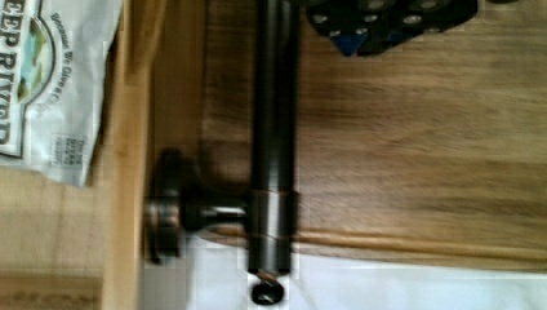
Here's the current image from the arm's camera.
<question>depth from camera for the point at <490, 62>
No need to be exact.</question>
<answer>10 inches</answer>
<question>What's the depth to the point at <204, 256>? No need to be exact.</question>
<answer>10 inches</answer>
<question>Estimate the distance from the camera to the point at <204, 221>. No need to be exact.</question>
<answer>7 inches</answer>
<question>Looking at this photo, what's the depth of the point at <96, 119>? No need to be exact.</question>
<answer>9 inches</answer>
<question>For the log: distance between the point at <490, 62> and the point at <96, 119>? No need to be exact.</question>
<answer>9 inches</answer>
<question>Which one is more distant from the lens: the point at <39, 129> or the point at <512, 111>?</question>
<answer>The point at <512, 111></answer>
